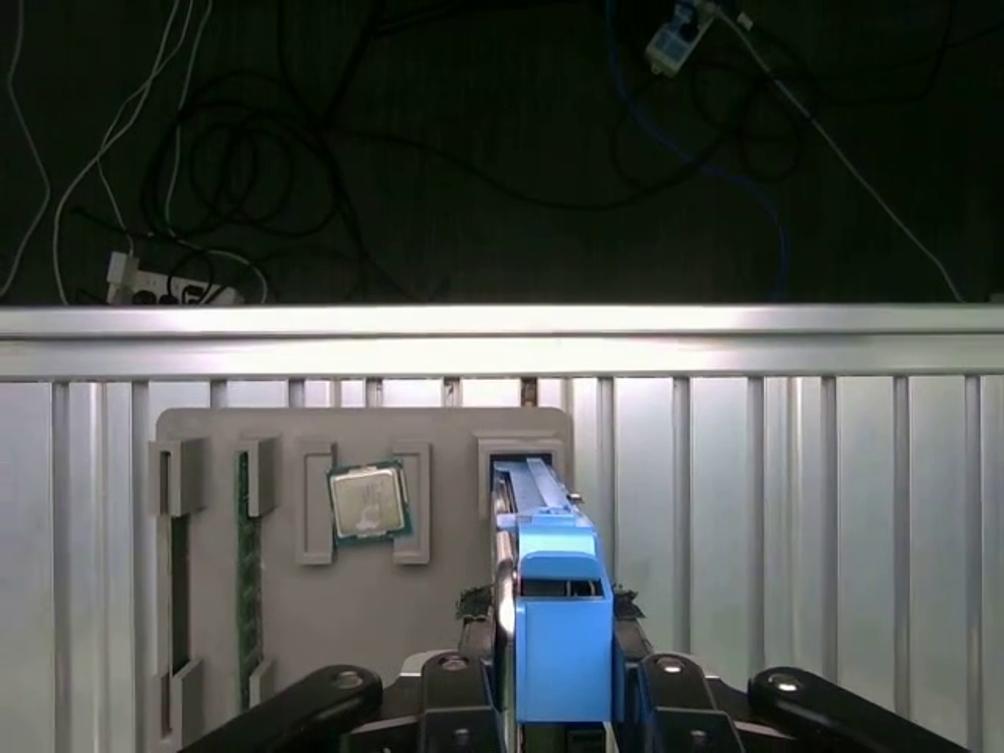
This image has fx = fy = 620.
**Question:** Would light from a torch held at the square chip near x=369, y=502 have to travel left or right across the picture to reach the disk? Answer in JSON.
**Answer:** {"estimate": "right"}

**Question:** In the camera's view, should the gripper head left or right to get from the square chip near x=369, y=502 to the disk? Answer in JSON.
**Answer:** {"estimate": "right"}

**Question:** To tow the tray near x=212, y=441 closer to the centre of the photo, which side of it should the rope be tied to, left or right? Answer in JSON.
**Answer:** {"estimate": "right"}

